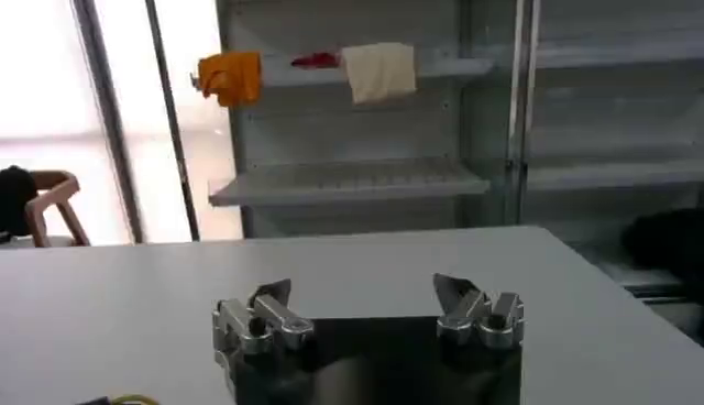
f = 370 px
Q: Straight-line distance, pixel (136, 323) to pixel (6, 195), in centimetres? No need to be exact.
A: It's about 175cm.
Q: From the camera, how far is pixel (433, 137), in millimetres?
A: Maybe 1472mm.
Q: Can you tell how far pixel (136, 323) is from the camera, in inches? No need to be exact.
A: Roughly 16in.
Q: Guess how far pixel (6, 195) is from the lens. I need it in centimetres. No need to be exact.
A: The camera is 159cm from pixel (6, 195).
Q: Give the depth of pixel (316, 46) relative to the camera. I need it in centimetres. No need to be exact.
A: It's about 141cm away.
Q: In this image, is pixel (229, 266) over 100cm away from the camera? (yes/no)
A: no
